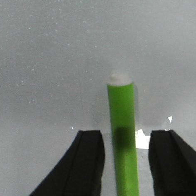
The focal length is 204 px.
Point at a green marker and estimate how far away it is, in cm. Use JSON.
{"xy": [124, 134], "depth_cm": 12.9}
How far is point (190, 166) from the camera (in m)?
0.08
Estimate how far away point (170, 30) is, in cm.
12.6
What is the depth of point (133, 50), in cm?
12.8
